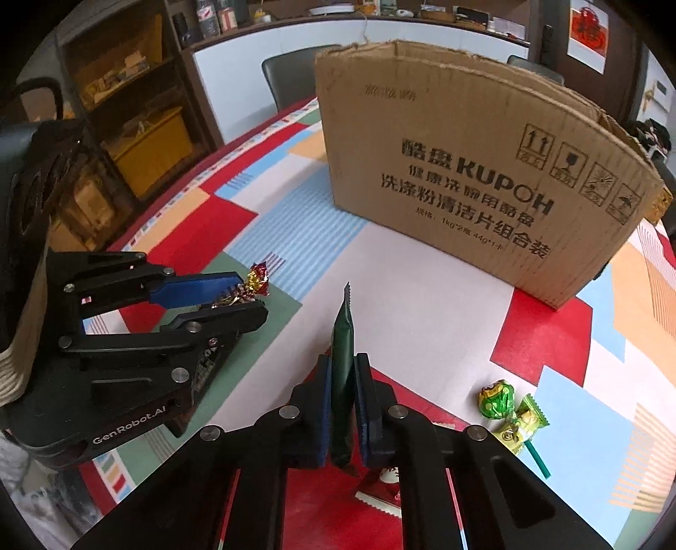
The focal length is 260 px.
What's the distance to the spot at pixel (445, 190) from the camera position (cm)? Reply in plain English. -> I'd say 15.7 centimeters.
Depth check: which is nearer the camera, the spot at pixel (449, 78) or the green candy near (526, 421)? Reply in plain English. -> The spot at pixel (449, 78), I think.
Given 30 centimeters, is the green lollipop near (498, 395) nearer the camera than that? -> yes
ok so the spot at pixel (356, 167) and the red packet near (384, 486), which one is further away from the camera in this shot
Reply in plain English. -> I think the spot at pixel (356, 167).
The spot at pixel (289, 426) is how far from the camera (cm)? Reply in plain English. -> 7.1 centimeters, roughly.
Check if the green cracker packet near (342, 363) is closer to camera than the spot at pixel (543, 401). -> yes
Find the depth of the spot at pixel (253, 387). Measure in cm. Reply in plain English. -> Close to 16.9 centimeters.
